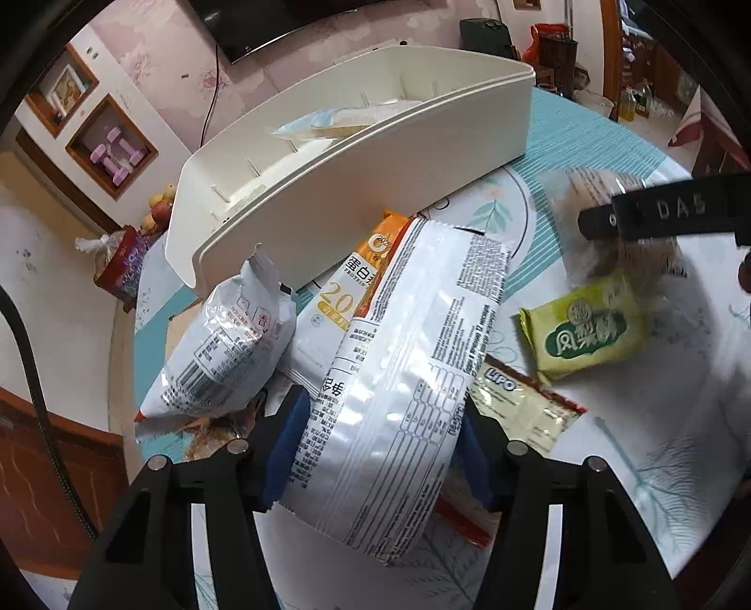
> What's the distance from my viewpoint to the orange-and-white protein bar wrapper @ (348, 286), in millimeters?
181
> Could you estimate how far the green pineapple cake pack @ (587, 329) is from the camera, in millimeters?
121
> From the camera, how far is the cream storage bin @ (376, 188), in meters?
0.165
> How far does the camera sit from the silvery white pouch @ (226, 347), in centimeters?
11.7
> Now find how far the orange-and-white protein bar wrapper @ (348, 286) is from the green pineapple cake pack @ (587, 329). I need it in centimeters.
14.4
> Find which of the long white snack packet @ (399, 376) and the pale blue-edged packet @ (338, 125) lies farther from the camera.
pale blue-edged packet
